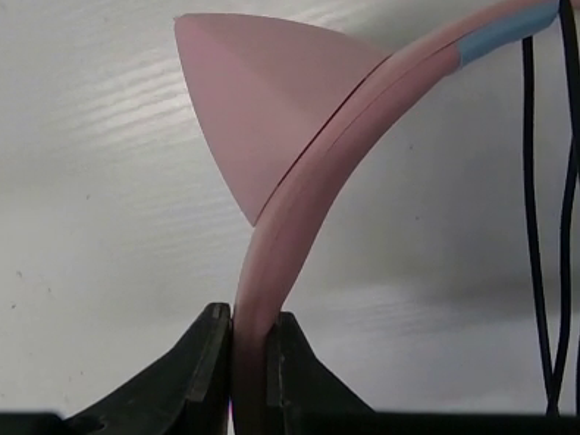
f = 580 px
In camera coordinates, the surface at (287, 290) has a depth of 12.5 cm.
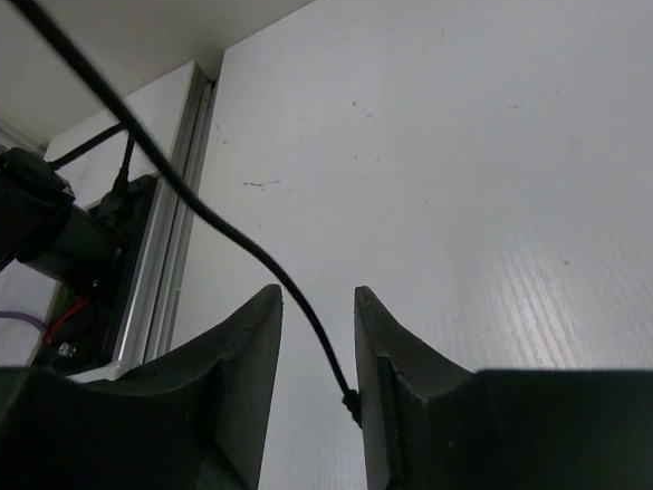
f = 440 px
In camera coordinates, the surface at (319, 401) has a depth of 24.0 cm.
